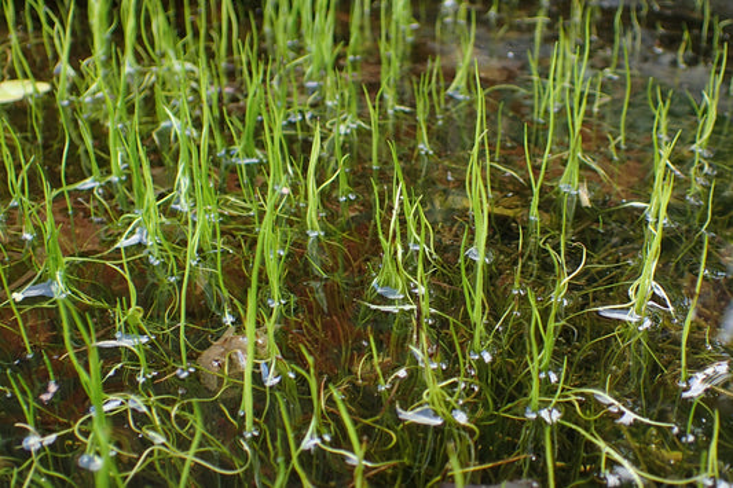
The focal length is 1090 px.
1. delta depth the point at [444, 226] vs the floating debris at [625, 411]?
79 millimetres.
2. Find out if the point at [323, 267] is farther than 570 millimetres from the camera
No.
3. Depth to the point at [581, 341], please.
326 millimetres.
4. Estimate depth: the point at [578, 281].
353 millimetres.
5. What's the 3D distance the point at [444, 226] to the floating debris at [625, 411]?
105 millimetres.
